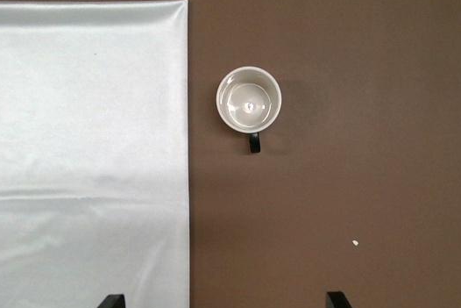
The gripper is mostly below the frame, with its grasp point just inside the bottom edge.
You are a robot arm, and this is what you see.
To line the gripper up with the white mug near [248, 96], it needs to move 13 millimeters right.
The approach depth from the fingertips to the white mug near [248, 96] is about 422 millimeters.
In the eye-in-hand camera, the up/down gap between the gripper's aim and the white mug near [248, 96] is 142 millimeters up.
